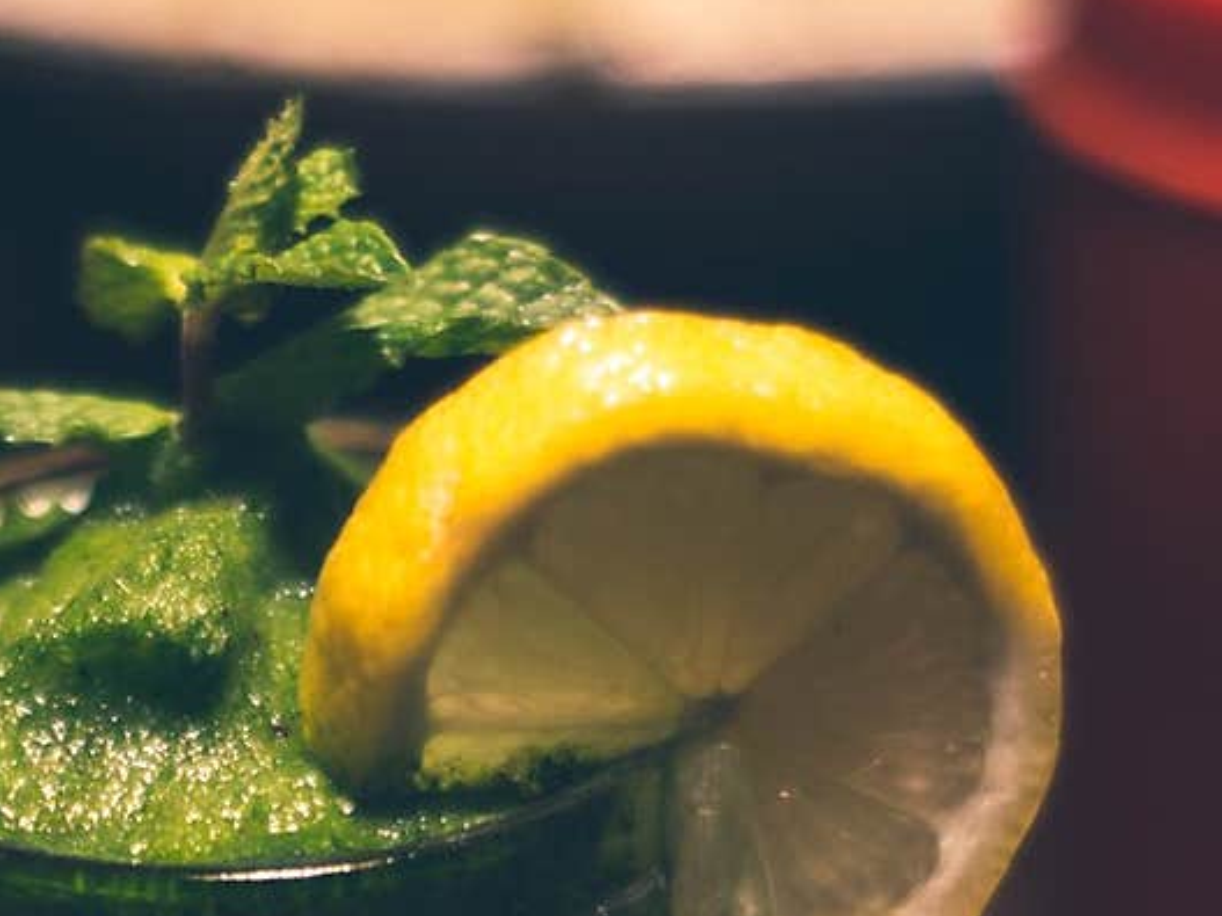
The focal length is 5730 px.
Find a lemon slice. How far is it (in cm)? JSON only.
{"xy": [715, 641], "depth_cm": 36.3}
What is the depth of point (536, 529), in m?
0.352
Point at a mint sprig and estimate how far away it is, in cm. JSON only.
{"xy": [249, 295], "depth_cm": 38.4}
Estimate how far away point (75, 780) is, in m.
0.371
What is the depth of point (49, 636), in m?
0.376
